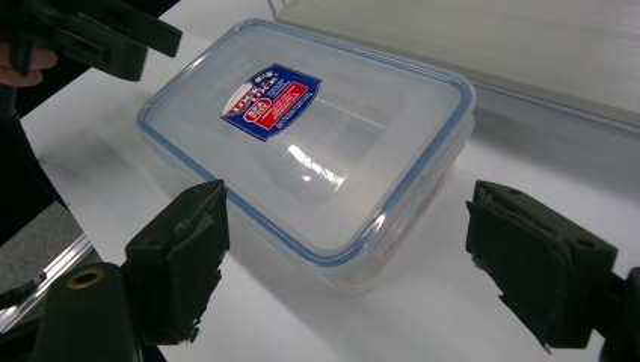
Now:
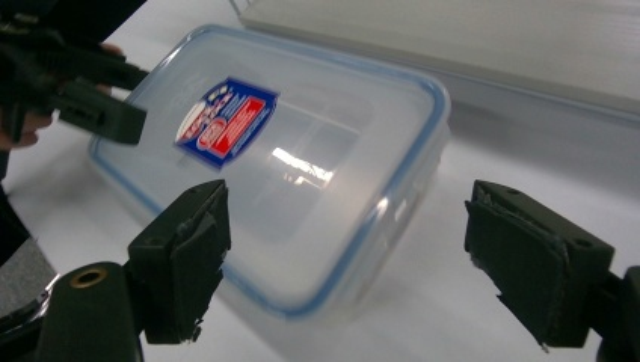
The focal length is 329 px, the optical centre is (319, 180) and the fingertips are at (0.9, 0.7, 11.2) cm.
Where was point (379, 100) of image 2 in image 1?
[411, 93]
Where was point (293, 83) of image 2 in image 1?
[333, 74]
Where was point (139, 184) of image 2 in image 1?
[186, 149]
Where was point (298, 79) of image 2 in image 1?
[338, 70]
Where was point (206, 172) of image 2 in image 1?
[250, 143]
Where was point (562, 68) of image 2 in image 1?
[574, 82]
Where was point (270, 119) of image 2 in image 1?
[312, 102]
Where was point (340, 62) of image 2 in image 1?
[377, 59]
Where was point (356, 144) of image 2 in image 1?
[385, 132]
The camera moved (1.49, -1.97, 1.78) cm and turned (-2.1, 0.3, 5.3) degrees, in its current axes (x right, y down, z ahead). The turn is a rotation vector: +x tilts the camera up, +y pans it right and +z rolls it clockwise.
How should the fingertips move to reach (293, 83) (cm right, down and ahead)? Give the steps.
In image 1: (333, 74)
Lens distortion: small
Corrected for the turn = (333, 74) rotated by (2.1, -0.3, -5.3) degrees = (321, 60)
Parallax in x = 321 - 293 = 28 px
Pixels from centre = 321 - 319 = 2 px
Depth = (focal length · move right - pixels from centre · move ahead) / parallax = (329 · 1.49 - 2 · 1.78) / 28 = (490.21 - 3.56) / 28 = 486.65 / 28 = 17.4 cm
Right of the camera = (x - centre x) · depth / focal length = (293 - 319) · 17.4 / 329 = -1.4 cm
Down from the camera = (y - centre y) · depth / focal length = (83 - 180) · 17.4 / 329 = -5.1 cm
Offset = (right, down, depth) - fingertips = (-1.4, -5.1, 17.4) - (0.9, 0.7, 11.2) = (-2.3, -5.8, 6.2) cm
Between the fingers? no
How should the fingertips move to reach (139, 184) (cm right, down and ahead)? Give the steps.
In image 1: (186, 149)
Lens distortion: small
Corrected for the turn = (186, 149) rotated by (2.1, -0.3, -5.3) degrees = (181, 149)
Parallax in x = 181 - 139 = 42 px
Pixels from centre = 181 - 319 = -138 px
Depth = (focal length · move right - pixels from centre · move ahead) / parallax = (329 · 1.49 - (-138) · 1.78) / 42 = (490.21 - (-245.64)) / 42 = 735.85 / 42 = 17.5 cm
Right of the camera = (x - centre x) · depth / focal length = (139 - 319) · 17.5 / 329 = -9.6 cm
Down from the camera = (y - centre y) · depth / focal length = (184 - 180) · 17.5 / 329 = 0.2 cm
Offset = (right, down, depth) - fingertips = (-9.6, 0.2, 17.5) - (0.9, 0.7, 11.2) = (-10.5, -0.5, 6.3) cm
Between the fingers? no
